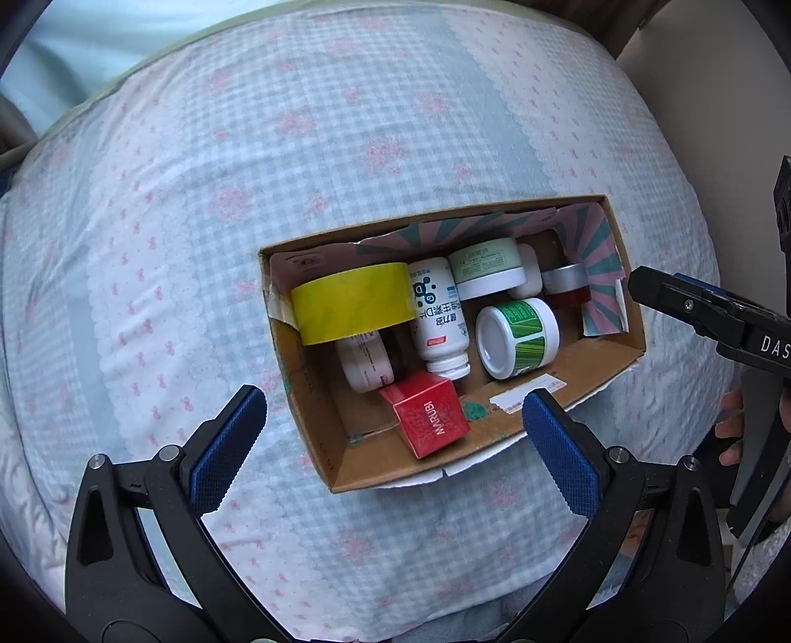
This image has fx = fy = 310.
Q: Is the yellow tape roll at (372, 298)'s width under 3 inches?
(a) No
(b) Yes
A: b
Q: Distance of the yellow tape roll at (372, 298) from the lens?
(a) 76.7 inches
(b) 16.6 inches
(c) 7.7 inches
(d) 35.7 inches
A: c
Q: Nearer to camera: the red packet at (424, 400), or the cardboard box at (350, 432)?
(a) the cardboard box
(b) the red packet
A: b
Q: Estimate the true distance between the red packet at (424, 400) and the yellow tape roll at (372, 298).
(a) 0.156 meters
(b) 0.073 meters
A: b
